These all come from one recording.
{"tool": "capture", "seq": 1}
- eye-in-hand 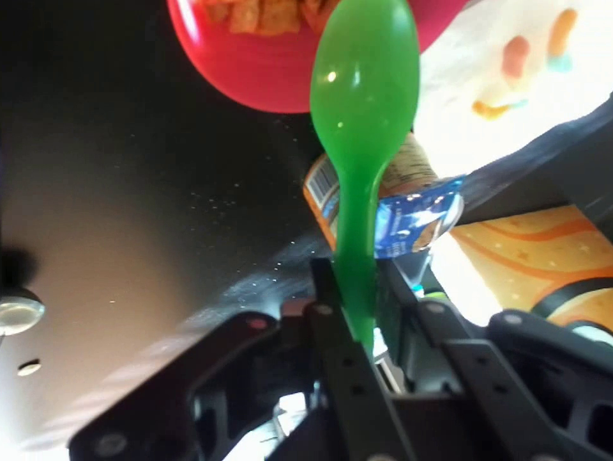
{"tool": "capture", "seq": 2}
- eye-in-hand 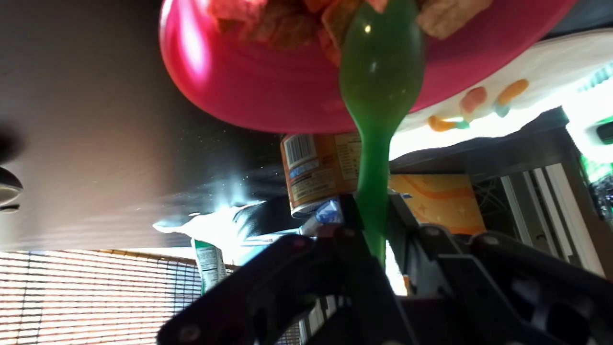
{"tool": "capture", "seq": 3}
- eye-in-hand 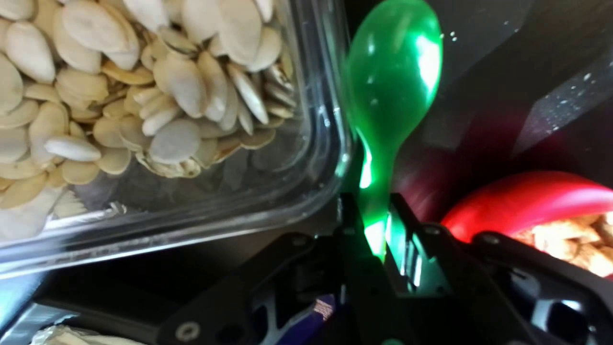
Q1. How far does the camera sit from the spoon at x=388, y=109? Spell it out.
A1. thirteen centimetres

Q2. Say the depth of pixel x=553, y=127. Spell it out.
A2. seventeen centimetres

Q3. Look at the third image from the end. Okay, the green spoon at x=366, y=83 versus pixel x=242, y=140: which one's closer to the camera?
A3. the green spoon at x=366, y=83

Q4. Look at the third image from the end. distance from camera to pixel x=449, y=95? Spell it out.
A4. thirty centimetres

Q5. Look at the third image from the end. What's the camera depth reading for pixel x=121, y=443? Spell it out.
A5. eight centimetres

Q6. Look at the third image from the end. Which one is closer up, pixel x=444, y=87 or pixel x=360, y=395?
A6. pixel x=360, y=395

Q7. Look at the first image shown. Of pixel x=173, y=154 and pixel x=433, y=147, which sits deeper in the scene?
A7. pixel x=433, y=147

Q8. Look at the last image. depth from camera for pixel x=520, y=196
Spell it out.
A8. seventeen centimetres

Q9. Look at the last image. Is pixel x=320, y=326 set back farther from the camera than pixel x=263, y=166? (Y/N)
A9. N

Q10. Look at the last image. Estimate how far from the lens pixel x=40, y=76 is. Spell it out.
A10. eleven centimetres

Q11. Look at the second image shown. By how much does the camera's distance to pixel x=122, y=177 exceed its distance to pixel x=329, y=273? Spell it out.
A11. nineteen centimetres

